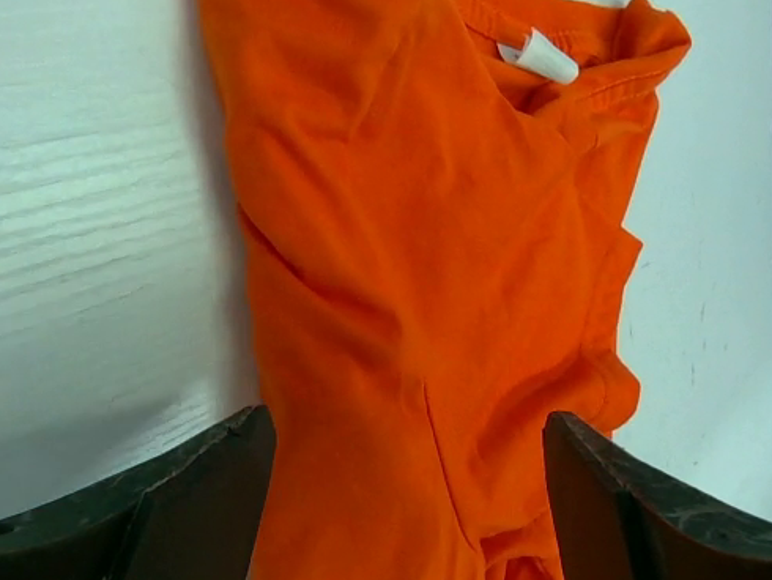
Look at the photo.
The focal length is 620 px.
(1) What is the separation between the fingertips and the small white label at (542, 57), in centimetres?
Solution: 16.9
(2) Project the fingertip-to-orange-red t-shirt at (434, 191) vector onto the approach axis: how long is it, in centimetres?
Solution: 9.2
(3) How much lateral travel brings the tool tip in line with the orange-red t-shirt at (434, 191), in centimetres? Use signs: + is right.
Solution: +0.7
